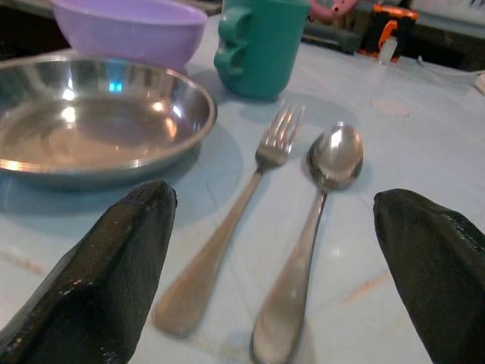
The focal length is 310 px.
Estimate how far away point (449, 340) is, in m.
0.067
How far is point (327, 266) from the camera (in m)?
0.161
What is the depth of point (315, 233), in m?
0.180
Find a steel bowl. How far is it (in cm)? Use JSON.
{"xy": [88, 121], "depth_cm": 23.3}
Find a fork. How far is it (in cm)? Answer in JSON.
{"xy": [180, 307], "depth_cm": 13.1}
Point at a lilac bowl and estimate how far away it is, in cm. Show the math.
Location: (137, 30)
Edge pixels: (54, 14), (201, 39)
Span in the image = sqrt((201 - 54)^2 + (39 - 14)^2) = 149 px
True span ≈ 12.9 cm
Depth = focal length * true span / span in the image = 310 * 12.9 / 149 = 26.8 cm
